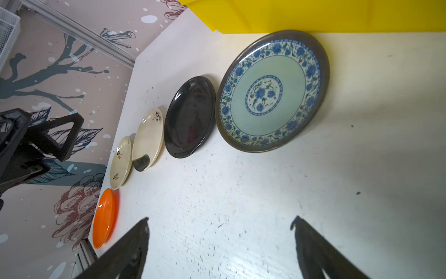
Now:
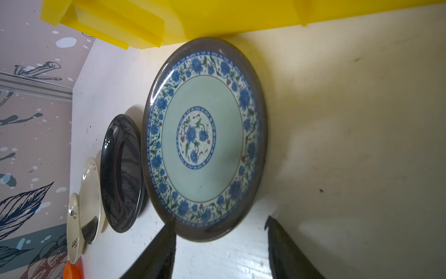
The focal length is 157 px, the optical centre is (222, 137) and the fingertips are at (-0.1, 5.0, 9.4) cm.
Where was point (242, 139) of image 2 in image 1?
[303, 96]
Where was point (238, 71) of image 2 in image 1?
[311, 53]
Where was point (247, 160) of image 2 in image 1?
[305, 107]
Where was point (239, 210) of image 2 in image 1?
[293, 133]
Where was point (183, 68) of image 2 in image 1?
[265, 49]
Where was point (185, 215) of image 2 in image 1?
[246, 142]
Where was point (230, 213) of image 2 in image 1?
[286, 136]
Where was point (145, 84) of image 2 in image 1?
[222, 58]
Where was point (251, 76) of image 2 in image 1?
[322, 56]
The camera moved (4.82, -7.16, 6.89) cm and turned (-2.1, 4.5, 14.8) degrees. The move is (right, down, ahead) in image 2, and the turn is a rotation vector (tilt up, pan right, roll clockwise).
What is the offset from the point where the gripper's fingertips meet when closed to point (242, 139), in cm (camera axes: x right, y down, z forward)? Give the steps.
In image 1: (303, 96)
Lens distortion: small
With the camera's turn undone = (303, 96) rotated by (2.1, -4.5, -14.8) degrees = (276, 74)
Disparity in y = 74 - 139 = -65 px
Pixels from centre = 74 - 137 = -63 px
Depth = (focal length * move down - pixels from centre * move ahead) / disparity = (157 * (-7.16) - (-63) * 6.89) / (-65) = (-1124.12 - (-434.07)) / (-65) = -690.05 / (-65) = 10.6 cm
Right of the camera = (x - centre x) * depth / focal length = (242 - 222) * 10.6 / 157 = 1.4 cm
Down from the camera = (y - centre y) * depth / focal length = (139 - 137) * 10.6 / 157 = 0.1 cm
From the fingertips = (right, down, depth) - fingertips = (1.4, 0.1, 10.6) - (-0.1, 5.0, 9.4) = (1.5, -4.9, 1.2) cm
Would closing now pinch that exact spot? no
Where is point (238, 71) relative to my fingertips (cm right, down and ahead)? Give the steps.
In image 1: (311, 53)
Lens distortion: small, but non-square pixels can throw off triangulation
Depth by eye: about 10.8 cm
Right of the camera: about 1.1 cm
Down from the camera: about -4.3 cm
From the fingertips = (right, down, depth) - fingertips = (1.1, -4.3, 10.8) - (-0.1, 5.0, 9.4) = (1.2, -9.3, 1.4) cm
Would closing now pinch that exact spot? no
